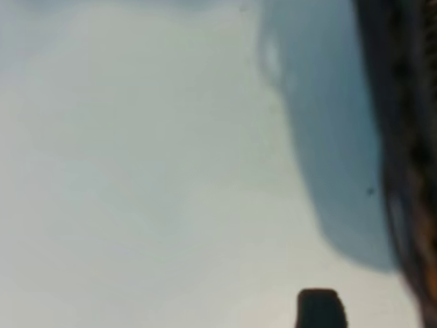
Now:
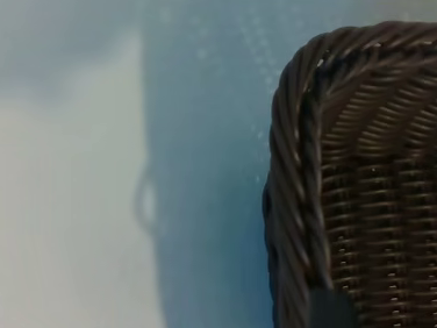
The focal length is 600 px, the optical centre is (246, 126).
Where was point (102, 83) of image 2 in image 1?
out of view
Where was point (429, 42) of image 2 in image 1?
out of view
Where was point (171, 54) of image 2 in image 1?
out of view
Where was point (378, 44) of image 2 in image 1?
out of view
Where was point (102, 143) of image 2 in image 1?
out of view
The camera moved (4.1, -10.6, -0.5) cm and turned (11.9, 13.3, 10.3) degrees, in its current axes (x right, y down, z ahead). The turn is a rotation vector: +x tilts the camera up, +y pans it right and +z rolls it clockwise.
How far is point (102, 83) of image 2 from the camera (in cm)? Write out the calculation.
Match in image 1: out of view, so can't triangulate
Depth by eye ≈ 37.8 cm
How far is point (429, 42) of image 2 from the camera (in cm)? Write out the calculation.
Match in image 1: out of view, so can't triangulate
Depth by eye ≈ 30.2 cm
